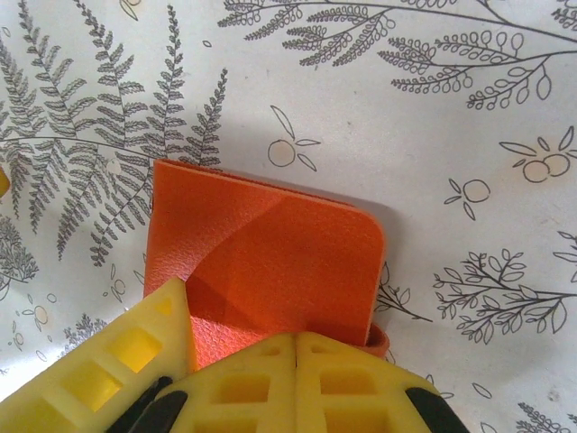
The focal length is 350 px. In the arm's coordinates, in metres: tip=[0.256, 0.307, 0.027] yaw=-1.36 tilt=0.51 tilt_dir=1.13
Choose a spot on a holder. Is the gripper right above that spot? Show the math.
Holder: pixel (261, 257)
Where the gripper would land: (315, 326)
Error right in the picture ≈ -0.011 m
Error up in the picture ≈ 0.023 m
Picture right, in the arm's axes = (cos(yaw), sin(yaw)) = (cos(-1.36), sin(-1.36)) = (0.209, -0.978)
Picture up, in the arm's axes = (-sin(yaw), cos(yaw)) = (0.978, 0.209)
Move = error right × picture right + error up × picture up = -0.011 × (0.209, -0.978) + 0.023 × (0.978, 0.209) = (0.020, 0.016) m
New position = tip + move = (0.256, 0.307) + (0.020, 0.016) = (0.276, 0.323) m
Length of the move = √(0.020² + 0.016²) = 0.026 m
Lined up (within 0.02 m)? 0.026 ≥ 0.02, so no
